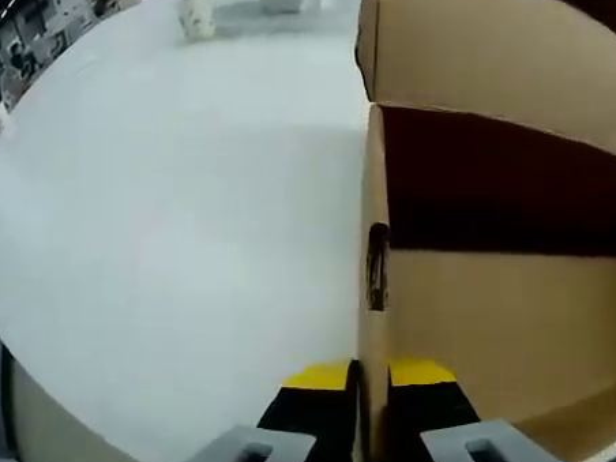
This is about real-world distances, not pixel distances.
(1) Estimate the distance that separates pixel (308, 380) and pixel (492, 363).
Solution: 118 mm
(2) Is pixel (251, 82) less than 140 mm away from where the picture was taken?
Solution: no
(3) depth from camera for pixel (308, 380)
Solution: 88 mm
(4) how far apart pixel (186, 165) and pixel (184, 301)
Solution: 122 mm
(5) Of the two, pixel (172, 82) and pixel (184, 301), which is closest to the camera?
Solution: pixel (184, 301)
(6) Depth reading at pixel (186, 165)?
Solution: 237 mm
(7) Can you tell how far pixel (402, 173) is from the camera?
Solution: 150 mm
